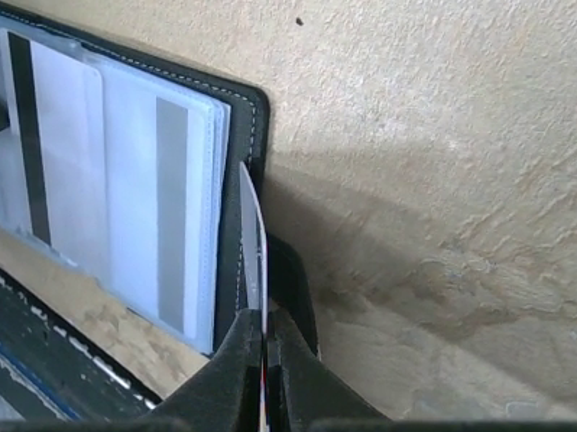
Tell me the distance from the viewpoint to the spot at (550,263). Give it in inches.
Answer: It's 4.8 in away.
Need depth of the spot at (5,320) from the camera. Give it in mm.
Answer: 321 mm or so.
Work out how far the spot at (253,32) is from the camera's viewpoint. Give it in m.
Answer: That's 0.149 m.
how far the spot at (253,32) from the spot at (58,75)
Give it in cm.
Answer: I get 8.0 cm.
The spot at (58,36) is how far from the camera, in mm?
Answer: Its depth is about 185 mm.
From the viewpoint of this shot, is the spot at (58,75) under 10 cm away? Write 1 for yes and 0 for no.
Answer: 0
